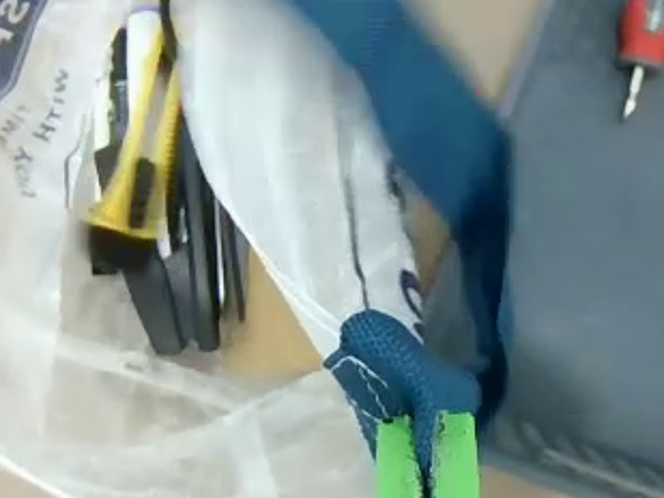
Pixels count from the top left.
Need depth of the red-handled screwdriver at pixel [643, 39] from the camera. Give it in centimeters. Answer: 39 cm, roughly.
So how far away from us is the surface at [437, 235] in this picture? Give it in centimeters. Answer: About 41 cm.
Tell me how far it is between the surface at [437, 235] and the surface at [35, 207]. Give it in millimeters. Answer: Roughly 224 mm in a straight line.
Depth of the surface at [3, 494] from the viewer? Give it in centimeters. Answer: Maybe 43 cm.
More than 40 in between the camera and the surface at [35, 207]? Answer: No
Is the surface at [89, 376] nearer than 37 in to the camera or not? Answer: Yes
